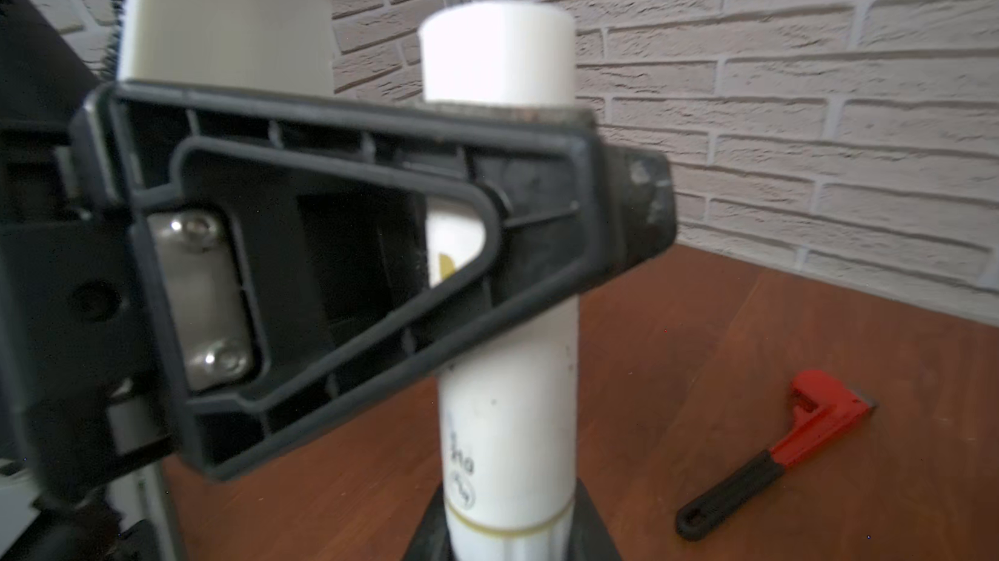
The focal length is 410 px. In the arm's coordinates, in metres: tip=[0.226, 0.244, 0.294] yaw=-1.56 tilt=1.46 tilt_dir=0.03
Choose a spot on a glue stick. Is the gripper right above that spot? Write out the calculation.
Glue stick: at (511, 417)
Spot straight below the gripper: (502, 501)
Gap right in the picture ≈ 0.009 m
Gap up in the picture ≈ -0.010 m (measured in the arm's xy plane; from this camera angle, the point appears above the landing spot)
Picture right, in the arm's axes = (cos(yaw), sin(yaw)) = (cos(-1.56), sin(-1.56)) = (0.011, -1.000)
Picture up, in the arm's axes = (-sin(yaw), cos(yaw)) = (1.000, 0.011)
Move = gap right · picture right + gap up · picture up = 0.009 · (0.011, -1.000) + (-0.010) · (1.000, 0.011) = (-0.010, -0.009) m
Goal = tip + move = (0.226, 0.244) + (-0.010, -0.009) = (0.216, 0.235) m
Length of the move = √((-0.010)² + (-0.009)²) = 0.013 m
Lined up (within 0.02 m)? 0.013 < 0.02, so yes
